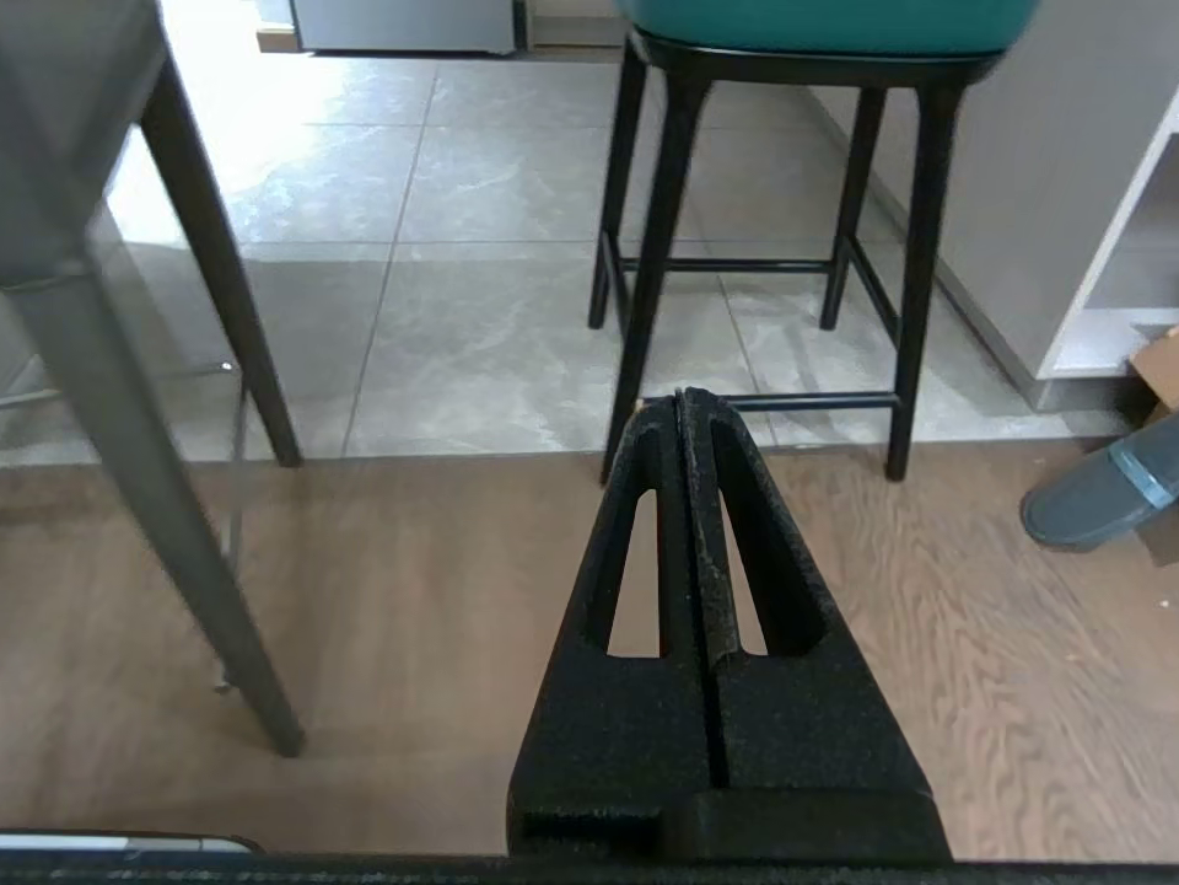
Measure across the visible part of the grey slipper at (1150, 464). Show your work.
Actual size ≈ 9.7 cm
Opposite edges: (1134, 433), (1170, 502)
Apparent size = √((1170 − 1134)² + (502 − 433)²) = 78 px
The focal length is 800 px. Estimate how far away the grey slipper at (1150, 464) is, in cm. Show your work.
Depth = focal length × actual size ÷ apparent size = 800 × 9.7 ÷ 78 = 99.5 cm
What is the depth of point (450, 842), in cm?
74.2
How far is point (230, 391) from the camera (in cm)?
119.4
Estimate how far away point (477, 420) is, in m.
1.171
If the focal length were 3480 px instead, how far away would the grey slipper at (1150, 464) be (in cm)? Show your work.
Depth = focal length × actual size ÷ apparent size = 3480 × 9.7 ÷ 78 = 432.8 cm
